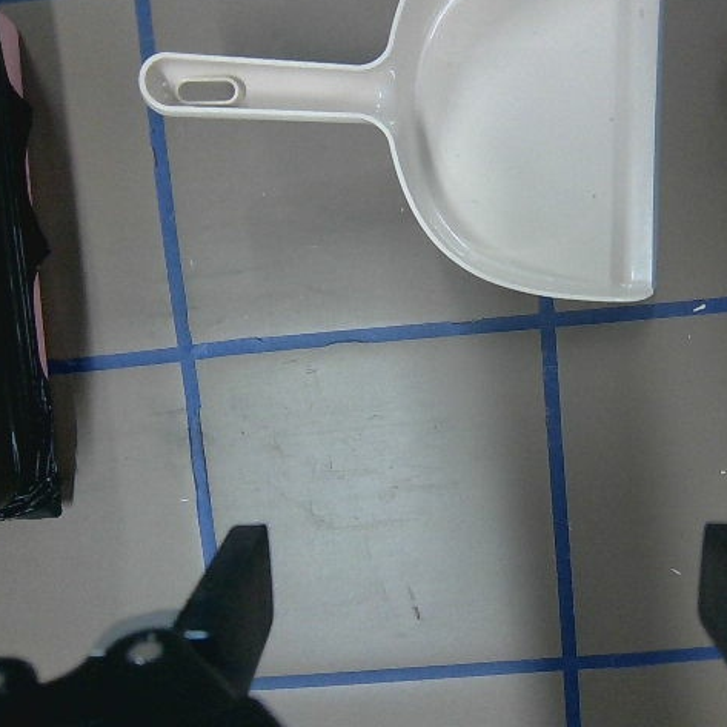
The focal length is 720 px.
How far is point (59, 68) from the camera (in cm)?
45.5
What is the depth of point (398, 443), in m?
0.478
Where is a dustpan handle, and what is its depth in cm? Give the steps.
Location: (185, 85)
Opposite edges: (140, 82), (390, 95)
Size in pixels = √((390 - 140)² + (95 - 82)²) = 250 px
Real size ≈ 12.8 cm
Depth = focal length × real size / size in pixels = 720 × 12.8 / 250 = 36.9 cm
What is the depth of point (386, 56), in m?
0.383
